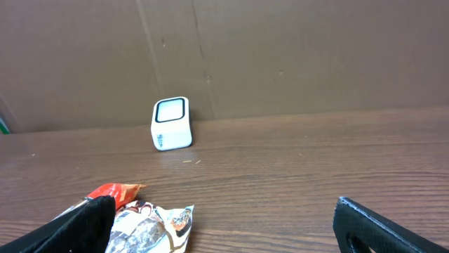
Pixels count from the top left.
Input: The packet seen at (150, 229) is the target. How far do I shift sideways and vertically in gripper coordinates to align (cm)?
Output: Left by 9 centimeters, down by 16 centimeters
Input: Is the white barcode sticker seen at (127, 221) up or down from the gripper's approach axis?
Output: Down
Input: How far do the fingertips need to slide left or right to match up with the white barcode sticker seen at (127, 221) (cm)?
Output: Left by 12 centimeters
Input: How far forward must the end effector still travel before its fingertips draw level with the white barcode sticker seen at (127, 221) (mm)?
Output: 142 millimeters
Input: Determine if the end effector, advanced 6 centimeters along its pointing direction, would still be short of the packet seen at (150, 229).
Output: Yes
